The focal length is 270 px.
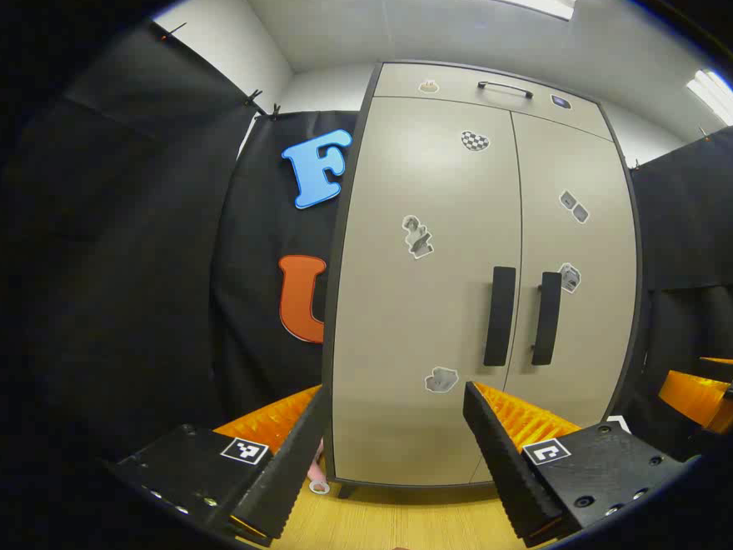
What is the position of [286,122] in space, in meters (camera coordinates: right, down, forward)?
(-0.346, -0.685, 0.874)

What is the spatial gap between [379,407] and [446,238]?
276mm

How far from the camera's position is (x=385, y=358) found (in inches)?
12.99

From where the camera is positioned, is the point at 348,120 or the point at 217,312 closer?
the point at 217,312

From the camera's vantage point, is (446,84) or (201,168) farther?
(201,168)

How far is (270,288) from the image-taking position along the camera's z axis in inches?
30.83

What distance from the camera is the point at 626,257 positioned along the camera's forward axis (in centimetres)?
28.0

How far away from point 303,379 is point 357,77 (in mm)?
1519

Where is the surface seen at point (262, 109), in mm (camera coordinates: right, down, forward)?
(-464, -762, 844)

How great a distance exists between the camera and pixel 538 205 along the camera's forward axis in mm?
311

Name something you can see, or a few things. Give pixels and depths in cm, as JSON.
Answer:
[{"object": "tall beige double-door shoe cabinet", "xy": [458, 302], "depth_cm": 32.1}]

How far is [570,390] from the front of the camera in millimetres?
283

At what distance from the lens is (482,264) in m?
0.319

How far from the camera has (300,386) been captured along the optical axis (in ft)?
2.464

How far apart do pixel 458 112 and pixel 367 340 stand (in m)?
0.420

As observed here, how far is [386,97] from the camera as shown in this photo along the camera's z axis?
1.178 ft

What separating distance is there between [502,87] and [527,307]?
1.515ft

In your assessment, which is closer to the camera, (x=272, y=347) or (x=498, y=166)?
(x=498, y=166)
